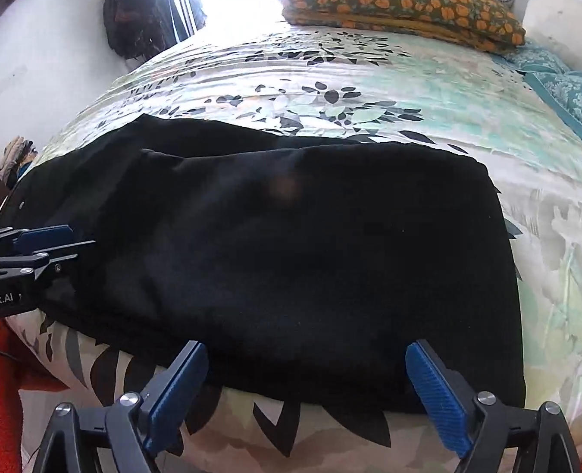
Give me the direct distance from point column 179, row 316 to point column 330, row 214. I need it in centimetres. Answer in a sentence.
Between point column 179, row 316 and point column 330, row 214, the distance is 10.5 centimetres.
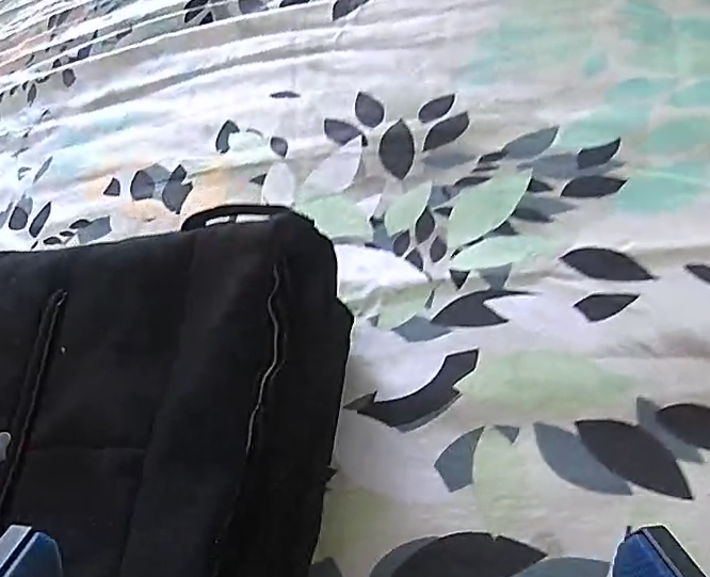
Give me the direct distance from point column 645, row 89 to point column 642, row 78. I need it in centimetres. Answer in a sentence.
Between point column 645, row 89 and point column 642, row 78, the distance is 1.2 centimetres.
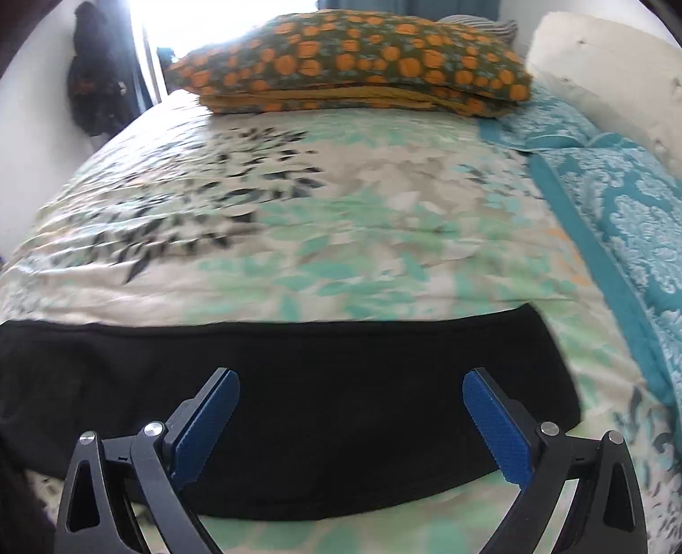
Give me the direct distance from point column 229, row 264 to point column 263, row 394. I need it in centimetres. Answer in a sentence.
Between point column 229, row 264 and point column 263, row 394, the distance is 15.2 centimetres.
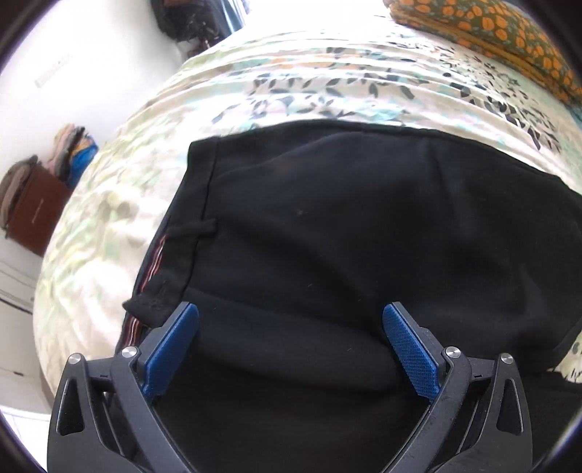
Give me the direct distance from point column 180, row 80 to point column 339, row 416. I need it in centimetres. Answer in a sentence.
Between point column 180, row 80 and point column 339, row 416, the distance is 59.7 centimetres.
